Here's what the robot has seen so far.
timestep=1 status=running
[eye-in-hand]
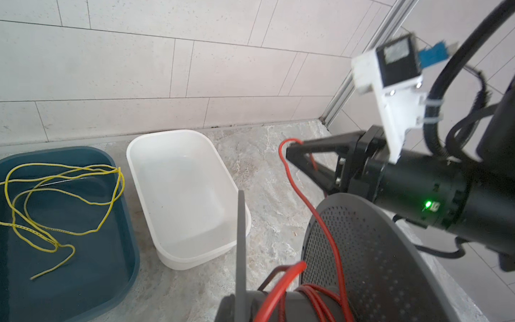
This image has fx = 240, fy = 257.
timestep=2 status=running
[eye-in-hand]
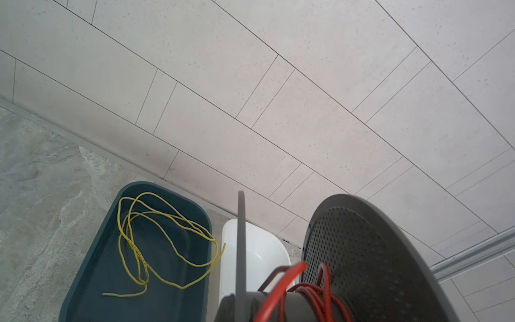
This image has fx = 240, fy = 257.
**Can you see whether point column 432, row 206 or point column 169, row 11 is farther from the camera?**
My answer is point column 432, row 206.

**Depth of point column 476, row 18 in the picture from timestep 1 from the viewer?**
Point column 476, row 18 in the picture from timestep 1 sits about 57.5 centimeters away.

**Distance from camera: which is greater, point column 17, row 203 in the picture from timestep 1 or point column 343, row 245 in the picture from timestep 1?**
It would be point column 17, row 203 in the picture from timestep 1.

